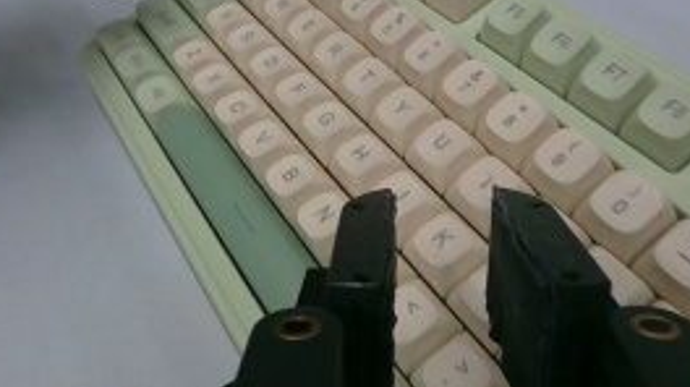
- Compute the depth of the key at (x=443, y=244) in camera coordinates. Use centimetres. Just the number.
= 14.3
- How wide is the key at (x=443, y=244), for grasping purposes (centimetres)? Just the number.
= 1.6
